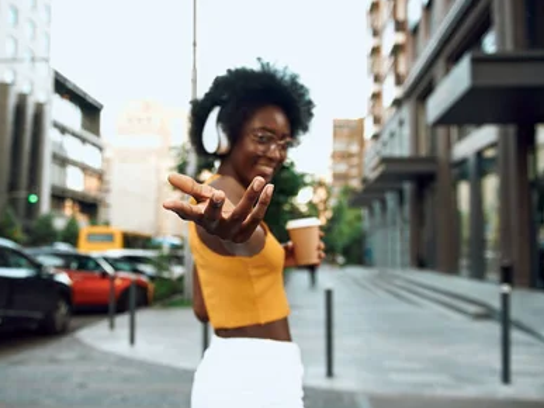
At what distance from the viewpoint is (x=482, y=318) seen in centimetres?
1126

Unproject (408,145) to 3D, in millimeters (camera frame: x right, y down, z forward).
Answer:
(6854, -2941, 29460)

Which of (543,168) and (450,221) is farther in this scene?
(450,221)

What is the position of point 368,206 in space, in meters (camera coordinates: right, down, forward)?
(8.31, 0.21, 49.83)

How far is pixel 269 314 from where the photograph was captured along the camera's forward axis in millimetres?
1527

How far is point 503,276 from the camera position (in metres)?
15.2

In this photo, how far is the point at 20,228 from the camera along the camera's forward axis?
16.5 ft

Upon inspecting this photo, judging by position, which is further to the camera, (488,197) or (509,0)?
(488,197)

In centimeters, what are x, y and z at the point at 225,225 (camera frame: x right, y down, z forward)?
(-10, 5, 116)

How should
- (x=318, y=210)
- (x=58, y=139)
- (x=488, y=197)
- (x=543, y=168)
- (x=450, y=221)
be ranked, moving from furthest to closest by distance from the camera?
(x=450, y=221) > (x=488, y=197) > (x=543, y=168) > (x=318, y=210) > (x=58, y=139)

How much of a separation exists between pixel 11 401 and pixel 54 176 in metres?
2.18

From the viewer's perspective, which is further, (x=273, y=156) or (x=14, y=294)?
(x=14, y=294)

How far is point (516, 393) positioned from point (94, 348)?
5115 millimetres

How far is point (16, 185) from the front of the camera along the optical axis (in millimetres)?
5219

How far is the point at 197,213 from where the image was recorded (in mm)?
1120

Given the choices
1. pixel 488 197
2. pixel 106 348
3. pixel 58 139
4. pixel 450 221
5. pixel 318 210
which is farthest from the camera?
pixel 450 221

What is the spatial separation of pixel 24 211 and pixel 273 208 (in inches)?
105

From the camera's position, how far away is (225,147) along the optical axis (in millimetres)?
1700

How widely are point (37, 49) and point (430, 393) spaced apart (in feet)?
14.7

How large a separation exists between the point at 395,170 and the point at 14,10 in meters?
23.7

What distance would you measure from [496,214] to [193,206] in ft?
60.5

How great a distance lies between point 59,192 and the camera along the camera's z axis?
14.5 feet

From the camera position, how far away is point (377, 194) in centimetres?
3806
